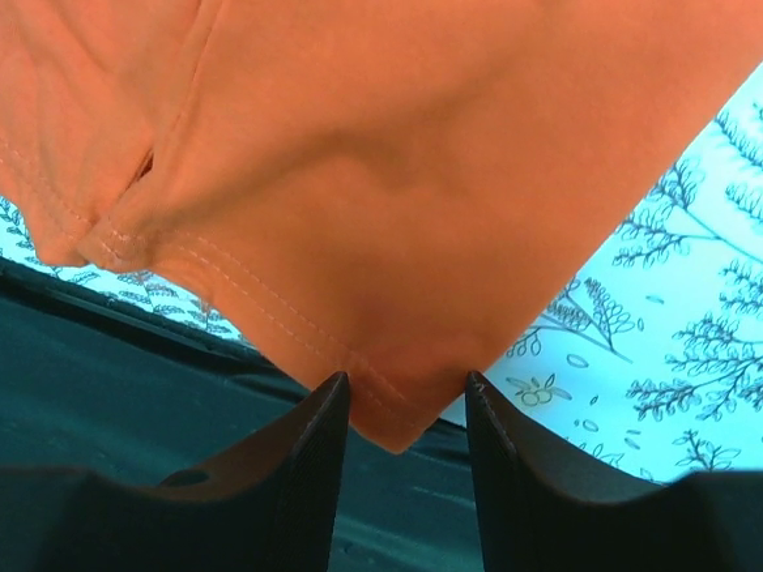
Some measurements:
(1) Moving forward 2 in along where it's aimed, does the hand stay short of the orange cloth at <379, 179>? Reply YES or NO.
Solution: NO
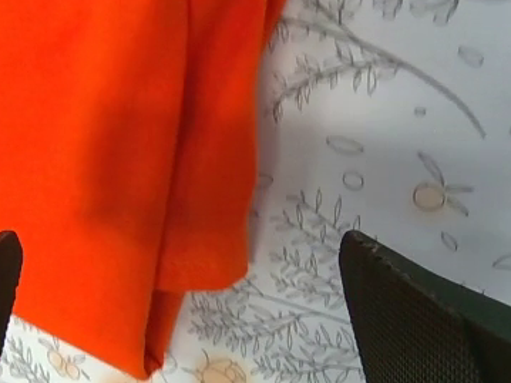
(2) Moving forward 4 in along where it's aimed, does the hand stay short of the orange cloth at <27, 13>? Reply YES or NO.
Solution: NO
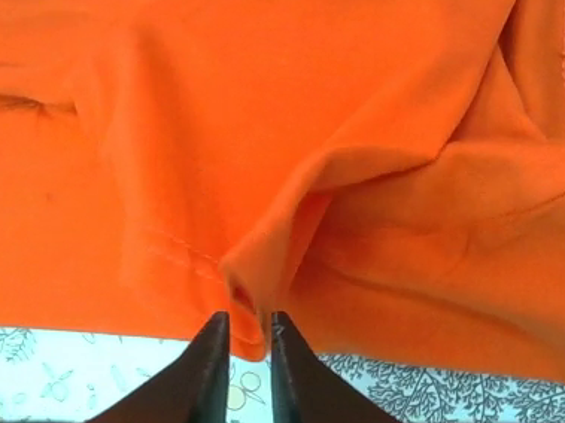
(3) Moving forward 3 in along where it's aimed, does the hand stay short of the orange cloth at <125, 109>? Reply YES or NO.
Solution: YES
